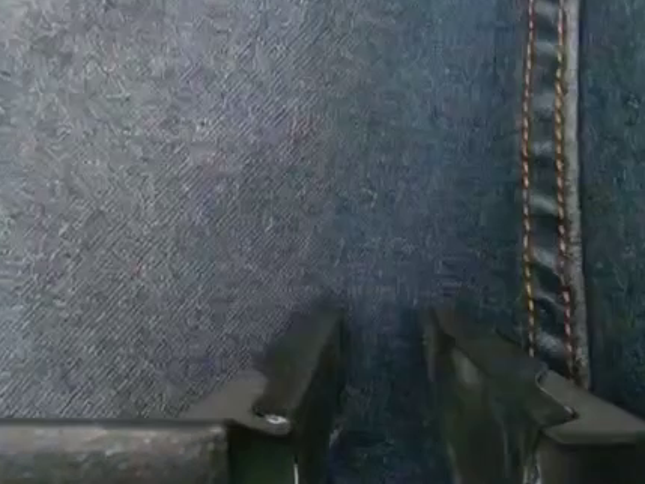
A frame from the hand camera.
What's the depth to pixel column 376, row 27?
Estimated at 12.0 cm.
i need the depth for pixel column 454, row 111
It's about 11.4 cm away.
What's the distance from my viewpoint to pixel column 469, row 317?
Approximately 10.3 cm.
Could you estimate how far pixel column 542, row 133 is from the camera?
Pixel column 542, row 133 sits about 10.7 cm away.
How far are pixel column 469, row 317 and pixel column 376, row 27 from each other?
Roughly 7.3 cm in a straight line.
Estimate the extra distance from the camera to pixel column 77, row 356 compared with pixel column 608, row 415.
Around 4.9 cm deeper.
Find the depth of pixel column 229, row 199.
Depth: 11.4 cm.
